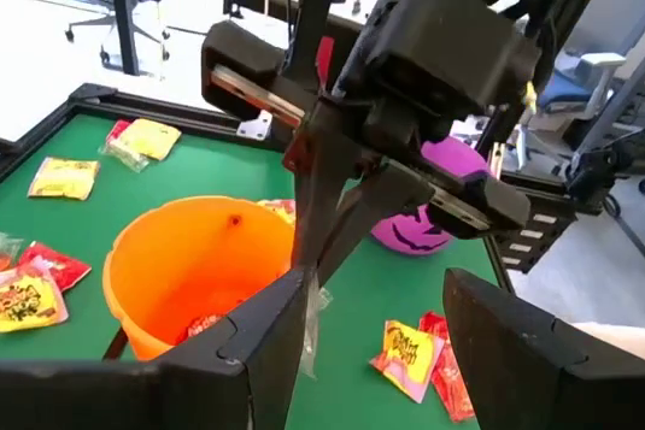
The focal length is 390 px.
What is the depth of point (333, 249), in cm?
19.2
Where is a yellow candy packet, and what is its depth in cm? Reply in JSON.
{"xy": [64, 178], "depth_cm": 54.5}
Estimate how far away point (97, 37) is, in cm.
273.6
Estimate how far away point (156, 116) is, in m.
0.695
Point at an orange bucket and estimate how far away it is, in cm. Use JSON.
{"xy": [200, 252], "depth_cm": 41.8}
